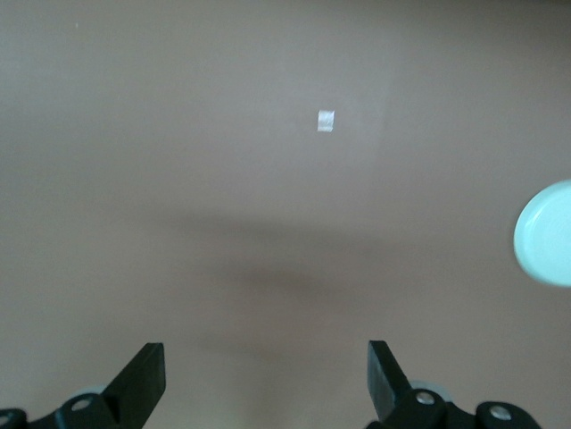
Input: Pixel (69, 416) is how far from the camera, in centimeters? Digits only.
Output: 9.9
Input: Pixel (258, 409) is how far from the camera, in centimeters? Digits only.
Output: 65.5
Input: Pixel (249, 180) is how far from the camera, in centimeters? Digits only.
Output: 57.6
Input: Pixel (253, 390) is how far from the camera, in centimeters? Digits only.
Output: 64.8
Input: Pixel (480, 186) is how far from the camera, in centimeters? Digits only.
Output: 56.1
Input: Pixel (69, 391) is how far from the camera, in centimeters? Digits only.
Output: 66.8
